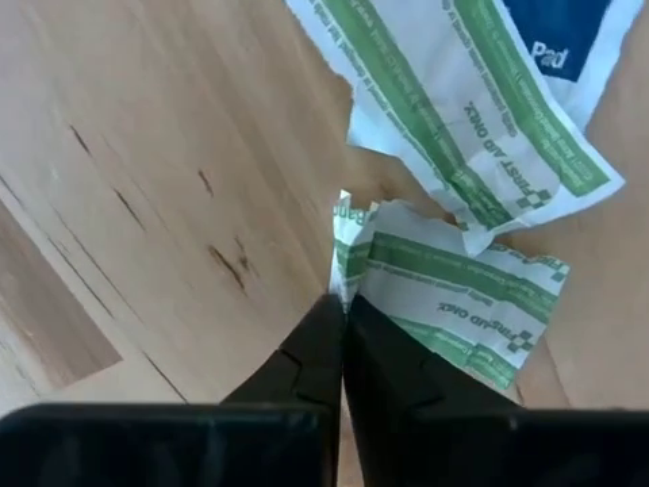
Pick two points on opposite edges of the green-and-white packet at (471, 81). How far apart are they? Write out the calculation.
Actual span ≈ 3.5 cm
Edge pixels: (383, 142), (524, 45)
Span in the image = √((524 - 383)² + (142 - 45)²) = 171 px
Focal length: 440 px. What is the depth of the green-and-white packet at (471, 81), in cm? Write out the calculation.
Depth = focal length × actual span / span in the image = 440 × 3.5 / 171 = 9.0 cm
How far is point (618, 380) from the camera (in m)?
0.123
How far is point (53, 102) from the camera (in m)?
0.090
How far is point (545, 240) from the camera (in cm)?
10.6
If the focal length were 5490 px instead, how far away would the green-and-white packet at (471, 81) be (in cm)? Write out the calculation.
Depth = focal length × actual span / span in the image = 5490 × 3.5 / 171 = 112.4 cm
